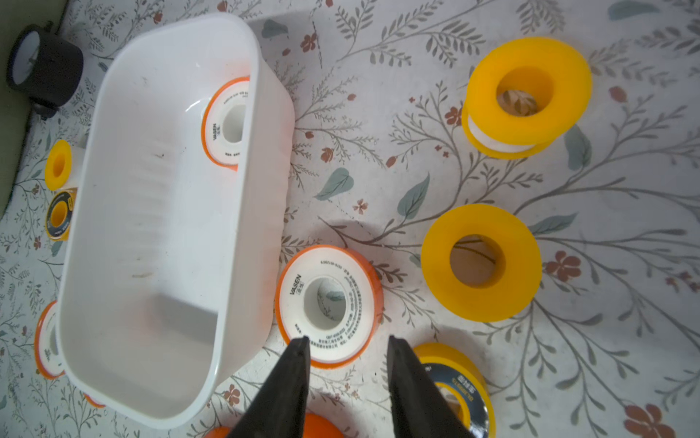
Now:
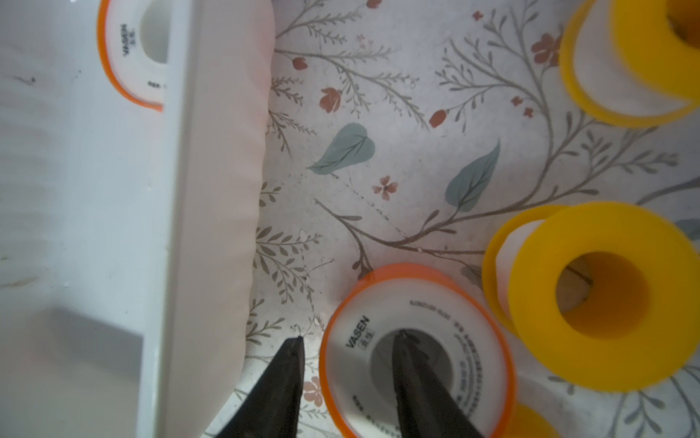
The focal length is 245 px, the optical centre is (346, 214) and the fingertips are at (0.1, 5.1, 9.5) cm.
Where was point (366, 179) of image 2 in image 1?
[349, 202]
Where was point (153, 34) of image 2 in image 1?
[230, 128]
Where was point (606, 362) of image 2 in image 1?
[482, 303]
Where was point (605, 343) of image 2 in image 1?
[481, 291]
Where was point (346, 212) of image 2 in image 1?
[337, 223]
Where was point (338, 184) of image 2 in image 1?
[332, 206]
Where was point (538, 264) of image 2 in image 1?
[437, 244]
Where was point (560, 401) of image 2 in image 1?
[482, 349]
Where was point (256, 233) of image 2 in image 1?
[282, 239]
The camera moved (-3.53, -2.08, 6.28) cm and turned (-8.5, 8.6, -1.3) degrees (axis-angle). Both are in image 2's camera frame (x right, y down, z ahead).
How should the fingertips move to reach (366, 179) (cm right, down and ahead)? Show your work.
In image 1: (349, 202)
Lens distortion: small
With the camera's turn undone = (349, 202) rotated by (8.5, -8.6, 1.3) degrees = (312, 164)
Parallax in x = 312 - 366 = -54 px
Pixels from centre = 312 - 346 = -34 px
Depth = (focal length * move right - pixels from centre * move ahead) / parallax = (245 * (-3.53) - (-34) * 6.28) / (-54) = (-864.85 - (-213.52)) / (-54) = -651.33 / (-54) = 12.1 cm
Right of the camera = (x - centre x) * depth / focal length = (366 - 346) * 12.1 / 245 = 1.0 cm
Down from the camera = (y - centre y) * depth / focal length = (179 - 214) * 12.1 / 245 = -1.7 cm
From the fingertips = (right, down, depth) - fingertips = (1.0, -1.7, 12.1) - (0.1, 5.1, 9.5) = (0.9, -6.8, 2.6) cm
Would the fingertips close on that exact spot? no
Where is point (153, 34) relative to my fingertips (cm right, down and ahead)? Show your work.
In image 1: (230, 128)
Lens distortion: small
With the camera's turn undone = (230, 128) rotated by (8.5, -8.6, 1.3) degrees = (173, 70)
Parallax in y = 70 - 34 = 36 px
Pixels from centre = 70 - 214 = -144 px
Depth = (focal length * move down - pixels from centre * move ahead) / parallax = (245 * (-2.08) - (-144) * 6.28) / 36 = (-509.6 - (-904.32)) / 36 = 394.72 / 36 = 11.0 cm
Right of the camera ≈ -8.7 cm
Down from the camera ≈ -7.6 cm
From the fingertips = (right, down, depth) - fingertips = (-8.7, -7.6, 11.0) - (0.1, 5.1, 9.5) = (-8.8, -12.7, 1.5) cm
Would the fingertips close on that exact spot? no
